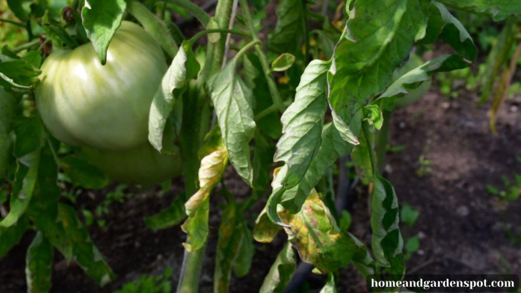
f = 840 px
**Question:** Estimate depth: the diseased leaf seen at (303, 123). In centimetres, please.
**Answer:** The camera is 49.0 centimeters from the diseased leaf seen at (303, 123).

**Question:** Estimate depth: the green tomato seen at (102, 91). In centimetres, please.
**Answer:** The camera is 58.7 centimeters from the green tomato seen at (102, 91).

**Question:** Estimate depth: pixel (147, 62). In centimetres, please.
**Answer:** The camera is 59.7 centimeters from pixel (147, 62).

**Question:** Estimate depth: pixel (64, 45). In centimetres, please.
**Answer:** The camera is 63.7 centimeters from pixel (64, 45).

